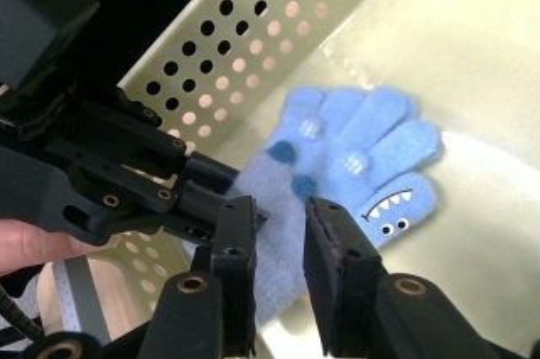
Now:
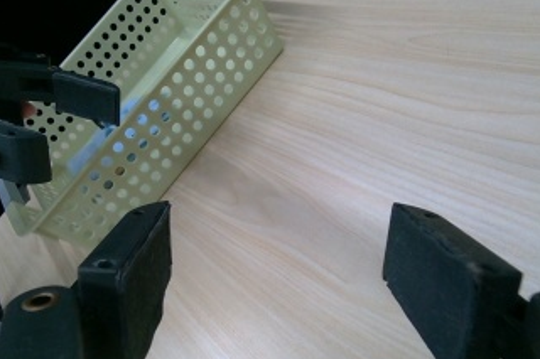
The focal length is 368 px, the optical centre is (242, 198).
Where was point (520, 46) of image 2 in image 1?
out of view
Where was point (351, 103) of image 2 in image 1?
out of view
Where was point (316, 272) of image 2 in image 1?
out of view
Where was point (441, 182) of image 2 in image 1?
out of view
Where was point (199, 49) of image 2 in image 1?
out of view
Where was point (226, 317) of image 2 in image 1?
out of view
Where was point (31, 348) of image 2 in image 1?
on the gripper
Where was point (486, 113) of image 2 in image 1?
out of view
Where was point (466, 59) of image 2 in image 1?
out of view
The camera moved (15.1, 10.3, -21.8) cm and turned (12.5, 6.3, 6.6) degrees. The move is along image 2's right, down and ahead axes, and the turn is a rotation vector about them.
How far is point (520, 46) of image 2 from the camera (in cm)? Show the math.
In image 1: out of view, so can't triangulate
Estimated depth: about 23.8 cm
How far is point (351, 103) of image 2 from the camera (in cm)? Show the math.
In image 1: out of view, so can't triangulate
Estimated depth: about 28.7 cm
